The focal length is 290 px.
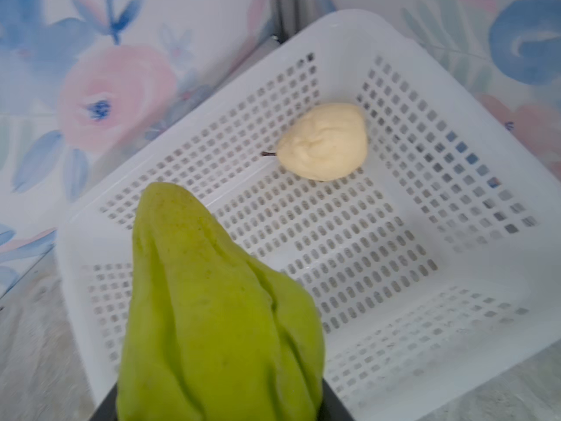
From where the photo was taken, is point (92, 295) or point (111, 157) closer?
point (92, 295)

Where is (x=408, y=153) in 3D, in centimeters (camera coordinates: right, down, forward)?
(11.2, -4.7, 29.1)

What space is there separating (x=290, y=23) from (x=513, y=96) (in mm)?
247

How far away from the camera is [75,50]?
25.7 centimetres

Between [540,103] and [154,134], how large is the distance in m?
0.39

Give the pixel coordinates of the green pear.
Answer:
(218, 333)

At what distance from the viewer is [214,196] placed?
1.157 ft

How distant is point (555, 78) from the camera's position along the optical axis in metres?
0.23

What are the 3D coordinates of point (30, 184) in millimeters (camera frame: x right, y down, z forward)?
(-303, -30, 306)

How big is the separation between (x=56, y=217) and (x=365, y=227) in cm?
40.3

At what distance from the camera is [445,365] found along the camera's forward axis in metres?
0.20

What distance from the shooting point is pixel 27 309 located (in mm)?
345

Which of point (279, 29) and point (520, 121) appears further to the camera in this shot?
point (279, 29)

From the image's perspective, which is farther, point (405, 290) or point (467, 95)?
point (405, 290)

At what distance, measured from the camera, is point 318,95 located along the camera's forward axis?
336mm

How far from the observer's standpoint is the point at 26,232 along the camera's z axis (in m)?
0.34

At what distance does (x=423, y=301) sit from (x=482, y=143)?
0.14m

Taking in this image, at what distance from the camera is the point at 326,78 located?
0.32 meters
